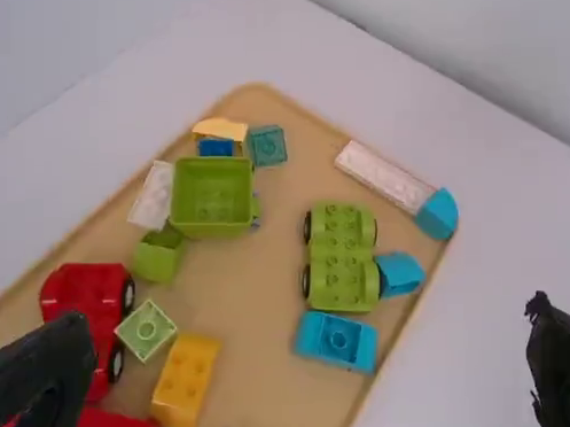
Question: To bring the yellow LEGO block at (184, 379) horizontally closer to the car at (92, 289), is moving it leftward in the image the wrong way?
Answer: No.

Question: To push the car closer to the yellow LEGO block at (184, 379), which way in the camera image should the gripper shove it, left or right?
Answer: Right.

